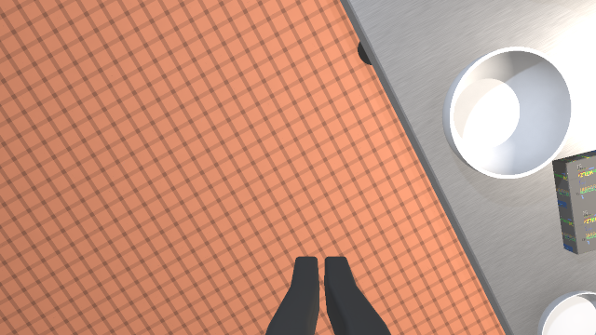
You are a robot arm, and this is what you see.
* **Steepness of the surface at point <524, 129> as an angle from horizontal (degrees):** 43 deg
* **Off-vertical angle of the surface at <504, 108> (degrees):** 90 deg
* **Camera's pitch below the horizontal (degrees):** 81 deg
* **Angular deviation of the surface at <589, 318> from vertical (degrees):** 90 deg
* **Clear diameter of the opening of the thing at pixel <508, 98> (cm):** 13.2 cm
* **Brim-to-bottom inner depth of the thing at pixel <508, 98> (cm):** 5.2 cm
